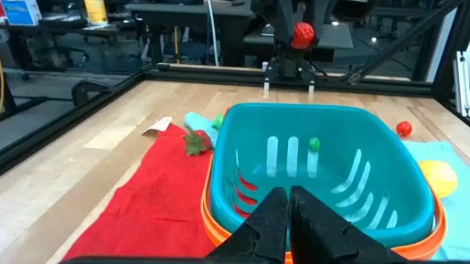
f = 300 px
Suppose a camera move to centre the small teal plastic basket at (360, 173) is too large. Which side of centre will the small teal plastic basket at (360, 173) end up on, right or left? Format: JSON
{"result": "left"}
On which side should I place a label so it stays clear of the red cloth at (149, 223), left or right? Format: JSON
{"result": "right"}
